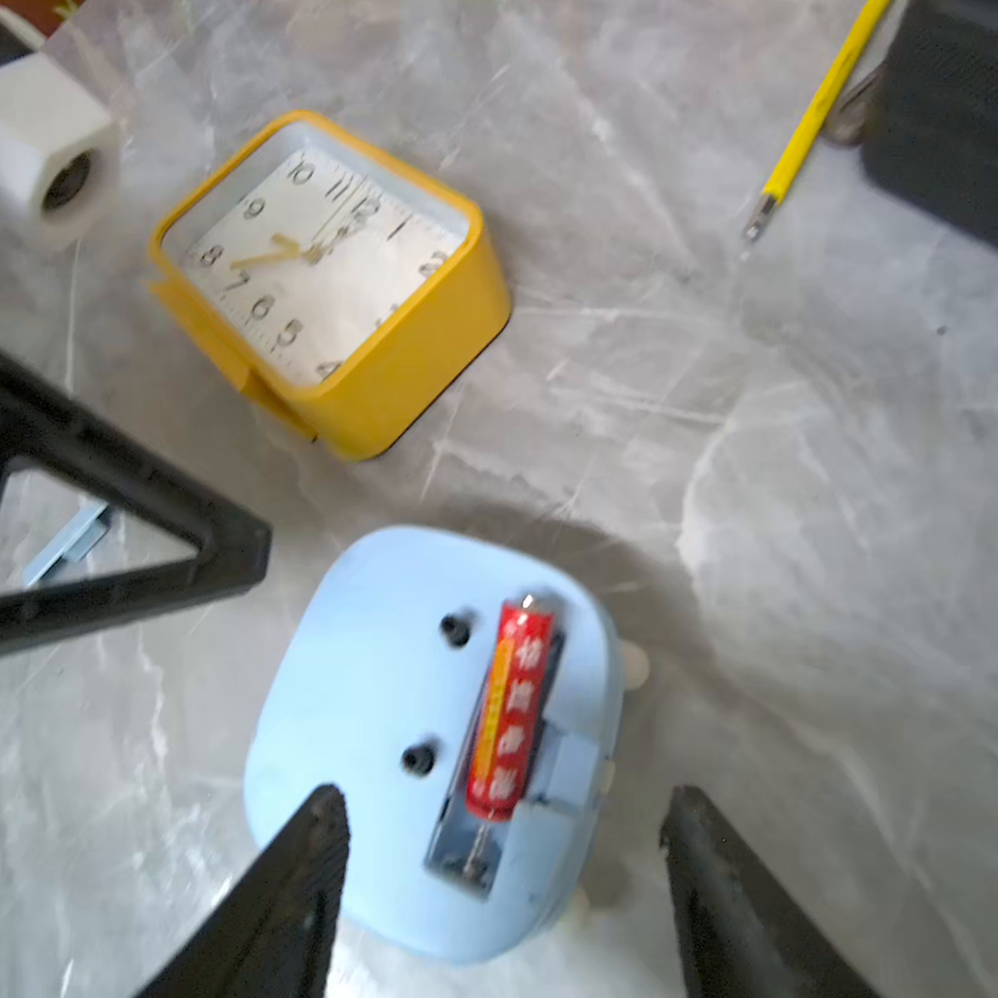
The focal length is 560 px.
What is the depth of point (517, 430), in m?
0.213
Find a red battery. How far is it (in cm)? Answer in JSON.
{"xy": [508, 708], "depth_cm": 13.0}
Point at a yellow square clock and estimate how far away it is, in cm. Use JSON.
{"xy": [336, 285], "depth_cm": 22.7}
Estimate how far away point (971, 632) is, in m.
0.153
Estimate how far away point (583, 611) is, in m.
0.142
